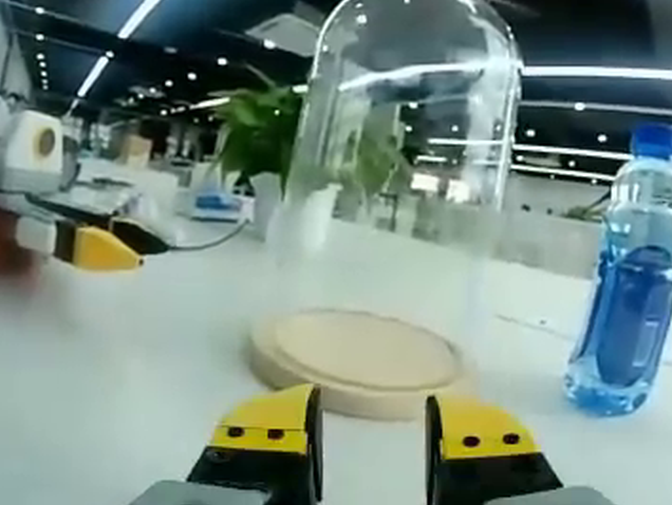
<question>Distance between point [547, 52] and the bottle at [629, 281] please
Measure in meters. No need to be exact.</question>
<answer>4.12 meters</answer>
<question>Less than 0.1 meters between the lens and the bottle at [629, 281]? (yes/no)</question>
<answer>No</answer>
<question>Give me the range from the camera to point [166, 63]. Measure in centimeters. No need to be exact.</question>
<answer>456 centimeters</answer>
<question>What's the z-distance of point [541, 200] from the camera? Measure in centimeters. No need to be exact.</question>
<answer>451 centimeters</answer>
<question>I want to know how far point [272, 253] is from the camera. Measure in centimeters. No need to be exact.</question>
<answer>68 centimeters</answer>
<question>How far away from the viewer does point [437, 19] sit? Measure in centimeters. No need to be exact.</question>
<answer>21 centimeters</answer>
